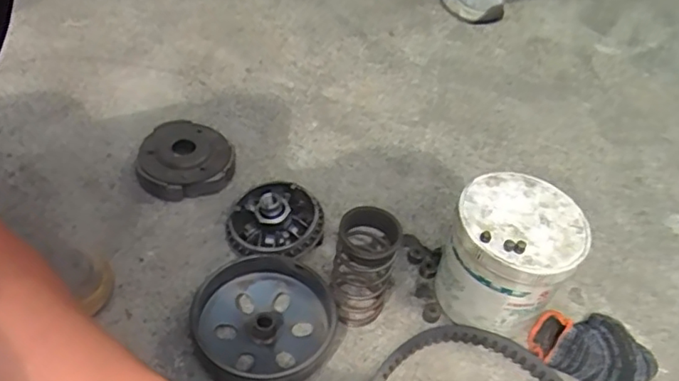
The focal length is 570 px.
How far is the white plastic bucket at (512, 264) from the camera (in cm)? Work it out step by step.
Endpoints: (539, 178), (489, 331)
True span ≈ 16.1 cm
Span in pixels = √((539 − 489)² + (331 − 178)²) = 161 px
Distance from the camera = focal length × true span ÷ span in pixels = 570 × 16.1 ÷ 161 = 57.0 cm
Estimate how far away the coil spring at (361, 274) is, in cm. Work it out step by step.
Endpoints: (374, 206), (354, 327)
True span ≈ 11.8 cm
Span in pixels = √((374 − 354)² + (327 − 206)²) = 123 px
Distance from the camera = focal length × true span ÷ span in pixels = 570 × 11.8 ÷ 123 = 54.7 cm
